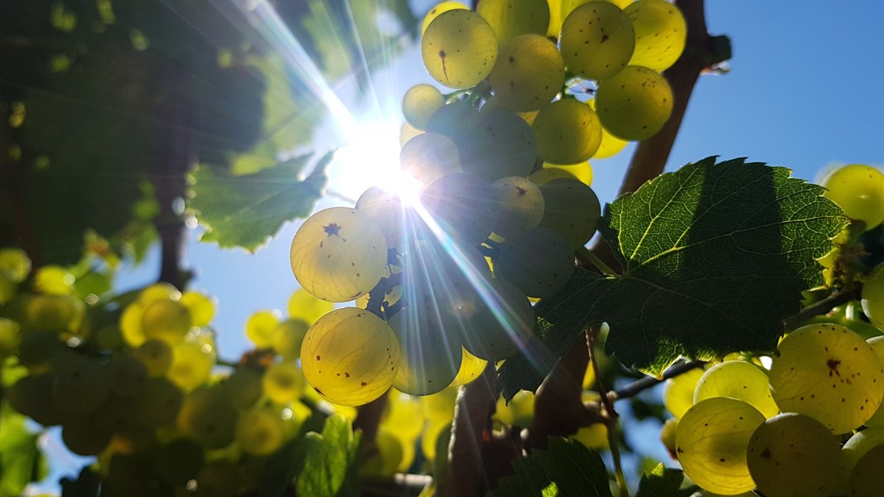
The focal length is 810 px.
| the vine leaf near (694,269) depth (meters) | 0.15 |
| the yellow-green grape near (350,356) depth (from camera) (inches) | 5 |
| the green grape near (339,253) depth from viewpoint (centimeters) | 13 |
